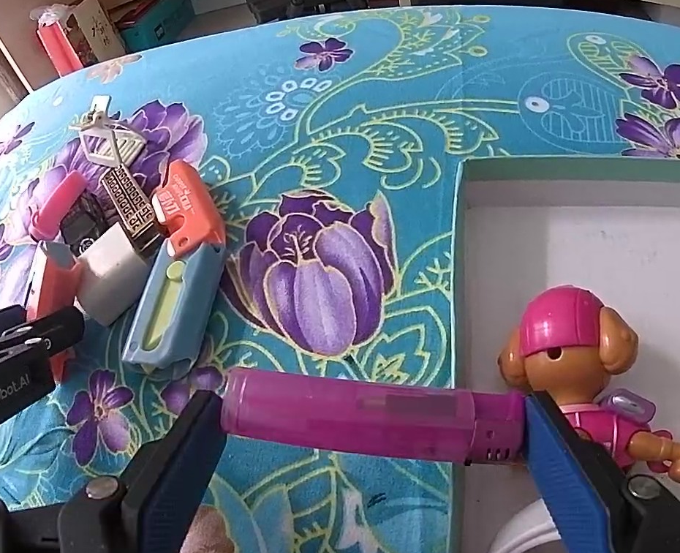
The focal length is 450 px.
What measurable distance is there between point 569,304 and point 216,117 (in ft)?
0.864

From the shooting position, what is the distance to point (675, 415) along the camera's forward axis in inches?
5.24

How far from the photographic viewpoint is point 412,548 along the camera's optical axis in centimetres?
13.5

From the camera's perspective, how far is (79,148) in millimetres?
335

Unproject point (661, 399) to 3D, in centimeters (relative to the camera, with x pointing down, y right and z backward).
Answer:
(4.9, 12.6, -13.8)

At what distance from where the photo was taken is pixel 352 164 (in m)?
0.244

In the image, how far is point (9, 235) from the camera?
0.291 m

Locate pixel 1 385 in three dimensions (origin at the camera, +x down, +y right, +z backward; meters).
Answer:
(0.035, -0.112, -0.113)

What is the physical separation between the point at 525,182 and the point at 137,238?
0.679 feet

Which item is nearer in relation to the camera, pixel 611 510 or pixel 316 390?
pixel 611 510

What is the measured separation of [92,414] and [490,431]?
185 millimetres

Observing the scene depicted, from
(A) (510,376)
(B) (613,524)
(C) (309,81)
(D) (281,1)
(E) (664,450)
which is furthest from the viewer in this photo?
(D) (281,1)

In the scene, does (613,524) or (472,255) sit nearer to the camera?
(613,524)

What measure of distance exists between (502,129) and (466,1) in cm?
109.0

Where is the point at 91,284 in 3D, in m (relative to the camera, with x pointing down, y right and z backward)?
(0.004, -0.130, -0.208)

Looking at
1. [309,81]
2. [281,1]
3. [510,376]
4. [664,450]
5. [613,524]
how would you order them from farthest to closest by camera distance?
1. [281,1]
2. [309,81]
3. [510,376]
4. [664,450]
5. [613,524]

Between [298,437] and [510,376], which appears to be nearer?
[298,437]

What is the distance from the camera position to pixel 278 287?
0.692 ft

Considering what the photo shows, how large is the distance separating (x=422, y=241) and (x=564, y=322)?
90mm

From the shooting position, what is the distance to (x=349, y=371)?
180 millimetres

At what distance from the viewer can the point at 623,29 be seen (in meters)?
0.266

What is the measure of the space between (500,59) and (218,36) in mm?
269

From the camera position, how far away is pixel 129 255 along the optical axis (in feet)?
0.703
